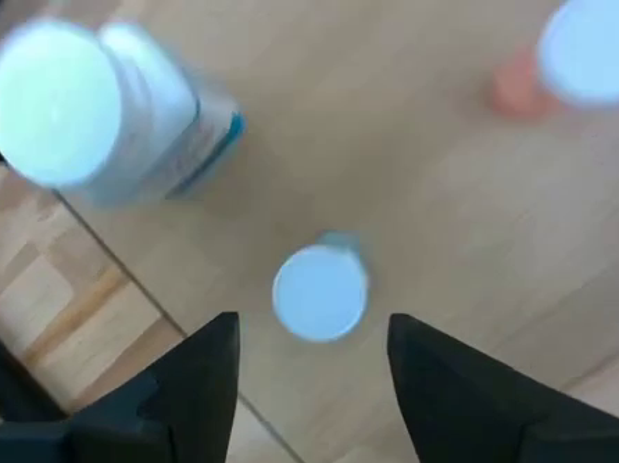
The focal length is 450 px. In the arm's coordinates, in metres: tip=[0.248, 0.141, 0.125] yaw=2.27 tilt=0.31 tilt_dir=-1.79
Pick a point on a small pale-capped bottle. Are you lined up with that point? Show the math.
Small pale-capped bottle: pixel (321, 290)
Spot straight below the gripper: (324, 311)
Gap right in the picture ≈ -0.001 m
Gap up in the picture ≈ 0.006 m
Picture right, in the arm's axes = (cos(yaw), sin(yaw)) = (cos(2.27), sin(2.27)) = (-0.644, 0.765)
Picture up, in the arm's axes = (-sin(yaw), cos(yaw)) = (-0.765, -0.644)
Move = gap right × picture right + gap up × picture up = -0.001 × (-0.644, 0.765) + 0.006 × (-0.765, -0.644) = (-0.004, -0.005) m
Goal = tip + move = (0.248, 0.141) + (-0.004, -0.005) = (0.244, 0.136) m
Length of the move = √((-0.004)² + (-0.005)²) = 0.006 m
Lined up (within 0.02 m)? 0.006 < 0.02, so yes
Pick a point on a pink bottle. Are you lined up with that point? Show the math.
Pink bottle: pixel (584, 63)
Spot straight below the gripper: (324, 311)
Gap right in the picture ≈ 0.063 m
Gap up in the picture ≈ 0.065 m
Picture right, in the arm's axes = (cos(yaw), sin(yaw)) = (cos(2.27), sin(2.27)) = (-0.644, 0.765)
Picture up, in the arm's axes = (-sin(yaw), cos(yaw)) = (-0.765, -0.644)
Move = gap right × picture right + gap up × picture up = 0.063 × (-0.644, 0.765) + 0.065 × (-0.765, -0.644) = (-0.090, 0.006) m
Goal = tip + move = (0.248, 0.141) + (-0.090, 0.006) = (0.158, 0.147) m
Length of the move = √((-0.090)² + 0.006²) = 0.090 m
Lined up (within 0.02 m)? 0.090 ≥ 0.02, so no
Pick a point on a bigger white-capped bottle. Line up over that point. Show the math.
Bigger white-capped bottle: pixel (97, 112)
Spot straight below the gripper: (324, 311)
Gap right in the picture ≈ -0.054 m
Gap up in the picture ≈ 0.053 m
Picture right, in the arm's axes = (cos(yaw), sin(yaw)) = (cos(2.27), sin(2.27)) = (-0.644, 0.765)
Picture up, in the arm's axes = (-sin(yaw), cos(yaw)) = (-0.765, -0.644)
Move = gap right × picture right + gap up × picture up = -0.054 × (-0.644, 0.765) + 0.053 × (-0.765, -0.644) = (-0.006, -0.075) m
Goal = tip + move = (0.248, 0.141) + (-0.006, -0.075) = (0.242, 0.066) m
Length of the move = √((-0.006)² + (-0.075)²) = 0.075 m
Lined up to begin with (within 0.02 m)? 0.075 ≥ 0.02, so no
